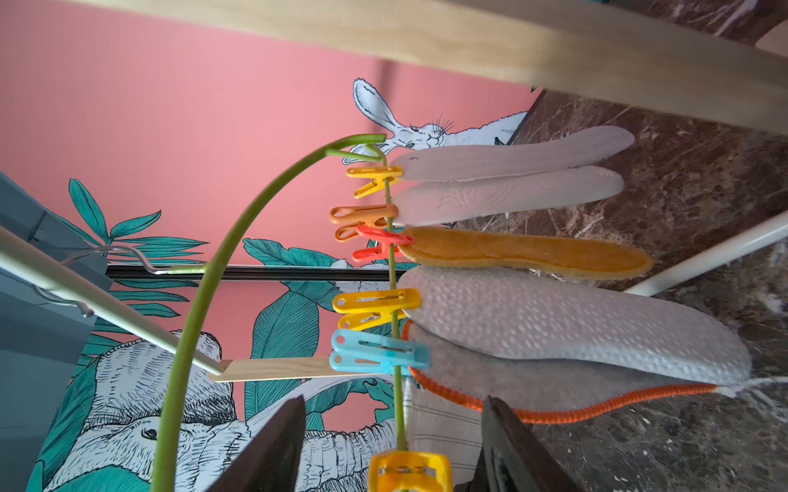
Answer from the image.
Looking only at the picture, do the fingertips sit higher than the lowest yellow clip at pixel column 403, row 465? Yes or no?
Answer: yes
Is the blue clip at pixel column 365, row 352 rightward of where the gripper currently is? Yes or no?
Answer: no
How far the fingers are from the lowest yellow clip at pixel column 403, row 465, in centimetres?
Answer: 5.0 centimetres
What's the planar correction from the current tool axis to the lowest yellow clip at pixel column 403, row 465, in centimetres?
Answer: 0.5 centimetres right and 4.8 centimetres down
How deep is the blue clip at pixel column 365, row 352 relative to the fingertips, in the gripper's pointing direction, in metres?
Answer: 0.048 metres
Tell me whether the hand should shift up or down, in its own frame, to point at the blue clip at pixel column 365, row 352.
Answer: down
